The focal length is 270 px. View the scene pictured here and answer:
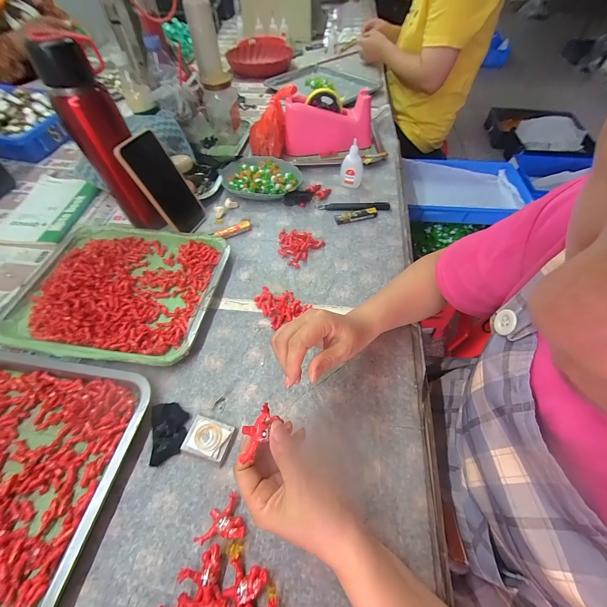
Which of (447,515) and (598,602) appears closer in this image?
(598,602)

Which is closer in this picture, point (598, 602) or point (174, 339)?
point (598, 602)

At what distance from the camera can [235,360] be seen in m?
0.379

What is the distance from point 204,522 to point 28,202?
2.250 ft

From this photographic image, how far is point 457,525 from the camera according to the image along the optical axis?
1.059 ft

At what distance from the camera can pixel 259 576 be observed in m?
0.249

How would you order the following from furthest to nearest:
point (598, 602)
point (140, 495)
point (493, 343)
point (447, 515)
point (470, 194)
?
1. point (470, 194)
2. point (447, 515)
3. point (140, 495)
4. point (493, 343)
5. point (598, 602)

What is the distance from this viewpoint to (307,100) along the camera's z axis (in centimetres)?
57.8

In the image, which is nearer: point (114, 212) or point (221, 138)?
point (114, 212)

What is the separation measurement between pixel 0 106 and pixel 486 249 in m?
1.051

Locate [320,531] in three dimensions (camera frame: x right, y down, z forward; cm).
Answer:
(1.3, 17.6, 21.2)

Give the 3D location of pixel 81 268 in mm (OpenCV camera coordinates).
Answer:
(-354, -56, 439)

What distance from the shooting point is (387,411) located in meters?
0.334

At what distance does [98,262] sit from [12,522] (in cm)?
34.3

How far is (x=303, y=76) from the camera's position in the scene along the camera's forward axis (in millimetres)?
894

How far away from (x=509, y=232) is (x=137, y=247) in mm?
542

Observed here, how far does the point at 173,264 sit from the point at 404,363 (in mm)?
401

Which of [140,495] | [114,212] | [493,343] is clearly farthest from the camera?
[114,212]

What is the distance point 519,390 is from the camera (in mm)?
215

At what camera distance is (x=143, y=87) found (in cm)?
60.1

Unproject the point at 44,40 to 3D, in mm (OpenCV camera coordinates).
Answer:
(-302, -306, 320)

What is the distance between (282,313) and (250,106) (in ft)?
2.333

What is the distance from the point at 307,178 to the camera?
1.936 feet
